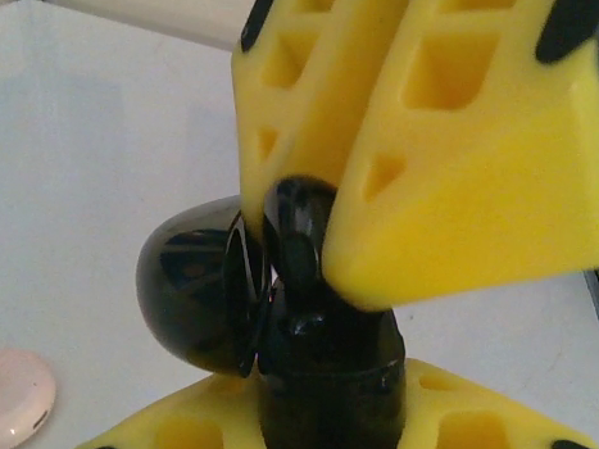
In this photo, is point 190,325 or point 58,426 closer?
point 190,325

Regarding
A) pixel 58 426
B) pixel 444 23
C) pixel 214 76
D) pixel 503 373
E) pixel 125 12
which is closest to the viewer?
pixel 444 23

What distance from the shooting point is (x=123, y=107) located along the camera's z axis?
49.4 cm

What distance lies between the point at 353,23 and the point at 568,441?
0.062 meters

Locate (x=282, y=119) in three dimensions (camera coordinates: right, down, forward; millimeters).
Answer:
(-2, -16, 74)

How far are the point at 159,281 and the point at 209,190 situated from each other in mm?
349

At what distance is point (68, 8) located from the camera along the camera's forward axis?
2.433ft

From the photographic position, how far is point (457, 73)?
0.061 meters

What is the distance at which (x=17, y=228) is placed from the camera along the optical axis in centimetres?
34.0

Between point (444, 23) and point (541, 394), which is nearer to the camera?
point (444, 23)

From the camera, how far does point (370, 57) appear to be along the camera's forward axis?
0.248 ft

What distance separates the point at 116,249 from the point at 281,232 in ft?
0.987

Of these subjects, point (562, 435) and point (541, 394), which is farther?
point (541, 394)

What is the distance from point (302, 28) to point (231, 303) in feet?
0.145

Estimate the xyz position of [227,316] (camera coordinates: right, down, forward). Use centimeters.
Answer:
(-0.9, 1.1, 6.2)

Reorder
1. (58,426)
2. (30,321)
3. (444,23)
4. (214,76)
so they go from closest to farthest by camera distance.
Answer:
1. (444,23)
2. (58,426)
3. (30,321)
4. (214,76)

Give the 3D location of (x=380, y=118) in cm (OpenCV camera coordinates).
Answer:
(1.0, -1.3, 6.1)

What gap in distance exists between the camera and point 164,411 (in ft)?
0.231

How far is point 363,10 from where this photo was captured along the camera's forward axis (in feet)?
0.238

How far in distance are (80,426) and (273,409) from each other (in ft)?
0.716

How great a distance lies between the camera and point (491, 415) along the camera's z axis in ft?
0.219

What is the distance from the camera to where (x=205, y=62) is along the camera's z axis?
2.023 ft
